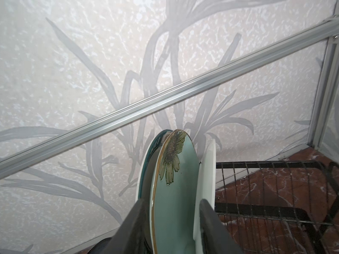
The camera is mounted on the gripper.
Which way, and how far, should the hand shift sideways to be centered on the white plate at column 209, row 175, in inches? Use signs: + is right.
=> +1.7
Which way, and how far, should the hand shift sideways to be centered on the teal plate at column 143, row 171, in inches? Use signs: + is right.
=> -1.3
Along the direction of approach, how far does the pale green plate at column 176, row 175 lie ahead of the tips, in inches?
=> 4.5
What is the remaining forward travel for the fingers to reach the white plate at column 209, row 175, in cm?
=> 6.1
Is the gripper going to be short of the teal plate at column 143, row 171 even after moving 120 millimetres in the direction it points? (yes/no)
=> no
